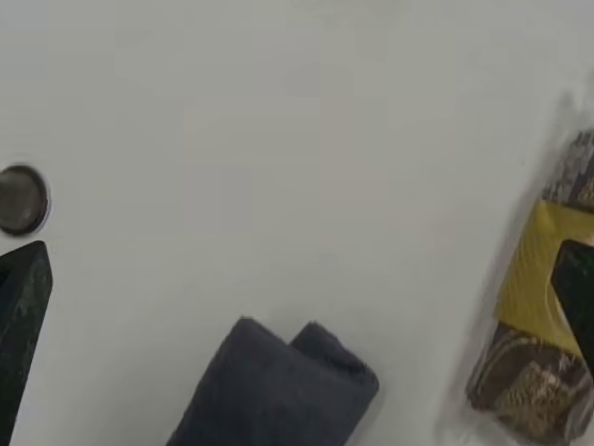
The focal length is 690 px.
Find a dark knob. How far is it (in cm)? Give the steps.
Position in the image: (10, 200)
Edges: (6, 168), (6, 234)
Size in the image = 234 - 168 = 66 px
Actual size: about 3.1 cm
Depth = focal length * actual size / size in the image = 690 * 3.1 / 66 = 32.4 cm
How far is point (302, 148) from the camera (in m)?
0.283
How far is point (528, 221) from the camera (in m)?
0.230
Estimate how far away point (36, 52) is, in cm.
34.2
